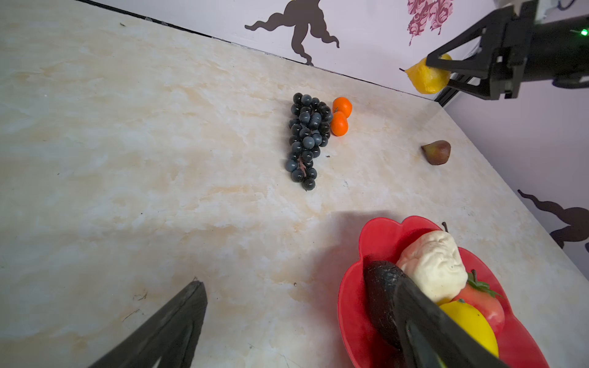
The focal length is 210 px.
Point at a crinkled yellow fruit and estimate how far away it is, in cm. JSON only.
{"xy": [428, 78], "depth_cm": 30.3}
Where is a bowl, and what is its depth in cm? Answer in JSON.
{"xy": [385, 235], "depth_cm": 26.3}
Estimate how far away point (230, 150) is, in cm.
29.7
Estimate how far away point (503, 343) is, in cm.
24.7
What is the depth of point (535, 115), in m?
0.57
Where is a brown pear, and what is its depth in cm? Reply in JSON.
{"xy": [436, 151], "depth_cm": 45.7}
